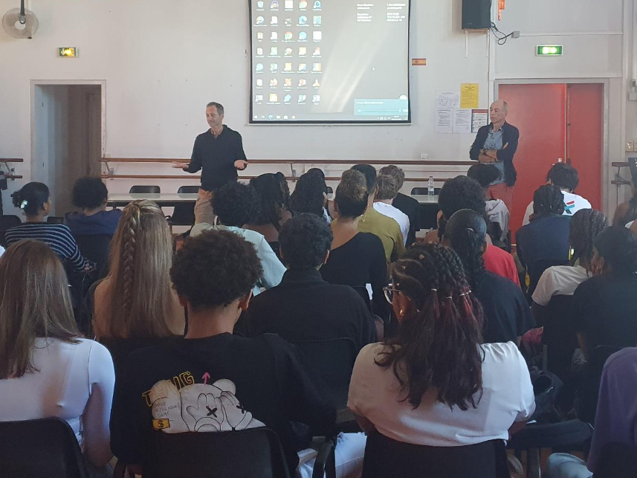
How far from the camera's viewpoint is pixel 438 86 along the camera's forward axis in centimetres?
847

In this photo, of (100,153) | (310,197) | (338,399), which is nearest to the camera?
(338,399)

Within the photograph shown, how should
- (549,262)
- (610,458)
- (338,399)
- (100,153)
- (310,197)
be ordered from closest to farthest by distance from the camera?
1. (610,458)
2. (338,399)
3. (549,262)
4. (310,197)
5. (100,153)

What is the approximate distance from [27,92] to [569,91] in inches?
248

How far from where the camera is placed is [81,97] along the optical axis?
396 inches

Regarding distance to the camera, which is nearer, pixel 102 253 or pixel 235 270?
pixel 235 270

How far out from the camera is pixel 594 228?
10.8 ft

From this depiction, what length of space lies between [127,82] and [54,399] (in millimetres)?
7355

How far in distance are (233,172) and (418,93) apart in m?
2.66

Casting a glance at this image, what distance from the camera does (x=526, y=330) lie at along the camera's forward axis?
2685mm

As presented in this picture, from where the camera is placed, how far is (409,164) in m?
8.50

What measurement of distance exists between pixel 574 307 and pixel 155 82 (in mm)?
6946

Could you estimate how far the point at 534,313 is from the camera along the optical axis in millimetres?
3151

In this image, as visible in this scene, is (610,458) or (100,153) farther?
(100,153)

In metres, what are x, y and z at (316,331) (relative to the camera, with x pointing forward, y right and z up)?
(2.44, -0.01, -0.30)

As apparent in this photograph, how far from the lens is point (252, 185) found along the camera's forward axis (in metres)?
3.96

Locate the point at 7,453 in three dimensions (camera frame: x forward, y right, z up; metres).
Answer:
(1.73, -0.72, -0.50)

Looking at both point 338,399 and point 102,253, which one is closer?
point 338,399

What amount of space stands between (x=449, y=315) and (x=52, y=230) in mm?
2782

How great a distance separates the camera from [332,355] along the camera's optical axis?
2413 millimetres

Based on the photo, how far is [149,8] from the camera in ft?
28.2

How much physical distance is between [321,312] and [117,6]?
723 centimetres

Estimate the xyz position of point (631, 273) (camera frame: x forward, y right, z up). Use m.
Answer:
(2.65, 1.10, -0.12)
